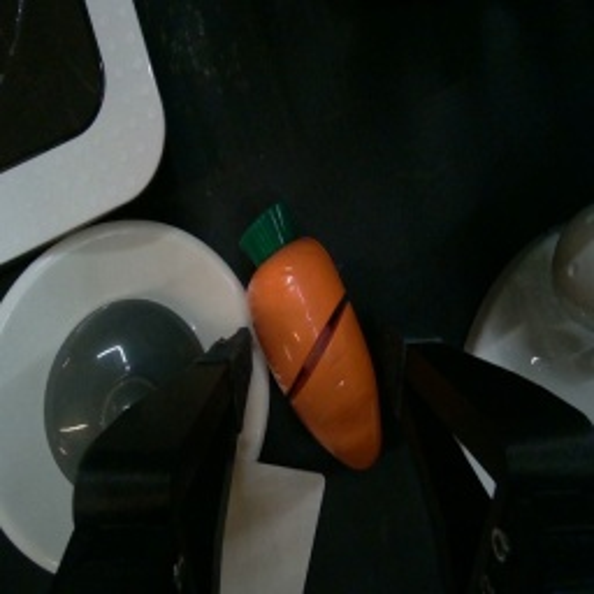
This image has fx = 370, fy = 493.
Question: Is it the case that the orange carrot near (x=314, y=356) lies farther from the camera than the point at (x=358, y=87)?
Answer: No

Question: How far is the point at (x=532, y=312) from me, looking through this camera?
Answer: About 0.148 m

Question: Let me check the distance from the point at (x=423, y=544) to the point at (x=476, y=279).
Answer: About 0.086 m

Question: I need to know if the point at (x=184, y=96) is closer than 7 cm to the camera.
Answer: No

